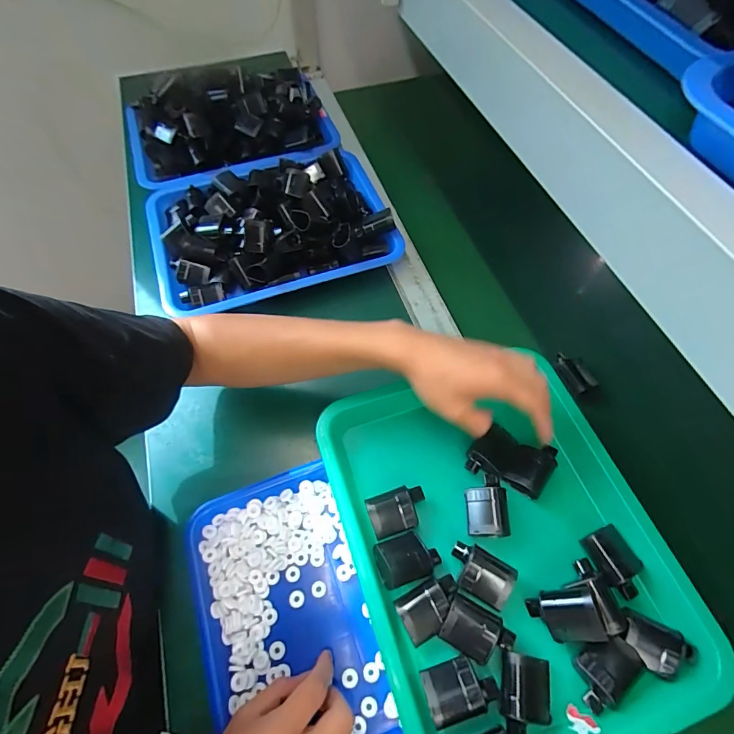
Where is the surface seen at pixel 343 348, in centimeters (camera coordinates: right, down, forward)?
(-2.1, -1.7, 37.6)

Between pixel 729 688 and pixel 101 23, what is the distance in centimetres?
120.1

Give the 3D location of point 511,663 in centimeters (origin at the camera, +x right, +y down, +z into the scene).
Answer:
(11.3, 23.1, 32.3)

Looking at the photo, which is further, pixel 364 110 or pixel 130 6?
pixel 364 110

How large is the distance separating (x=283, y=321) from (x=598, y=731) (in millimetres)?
417

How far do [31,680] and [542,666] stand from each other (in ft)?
1.14

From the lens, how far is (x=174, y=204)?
63.1cm

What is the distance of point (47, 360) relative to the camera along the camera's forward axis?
0.26 metres

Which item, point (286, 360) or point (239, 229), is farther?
point (239, 229)

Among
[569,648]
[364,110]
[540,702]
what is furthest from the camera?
[364,110]

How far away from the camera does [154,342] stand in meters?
0.34

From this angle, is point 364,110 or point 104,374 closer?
point 104,374

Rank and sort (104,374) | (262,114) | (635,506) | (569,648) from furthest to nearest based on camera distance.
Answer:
(262,114)
(635,506)
(569,648)
(104,374)

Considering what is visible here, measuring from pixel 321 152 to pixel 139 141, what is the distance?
31.1cm

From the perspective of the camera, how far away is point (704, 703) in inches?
11.95

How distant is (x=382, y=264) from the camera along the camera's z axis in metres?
0.56

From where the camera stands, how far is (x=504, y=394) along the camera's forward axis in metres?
0.35

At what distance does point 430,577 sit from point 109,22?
101.6cm

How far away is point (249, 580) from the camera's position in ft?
1.27

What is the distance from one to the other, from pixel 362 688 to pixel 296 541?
0.438ft

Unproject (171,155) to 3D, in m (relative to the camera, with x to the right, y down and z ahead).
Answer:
(-0.313, -0.339, 0.663)

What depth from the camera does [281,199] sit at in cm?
57.0

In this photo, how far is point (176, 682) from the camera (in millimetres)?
356
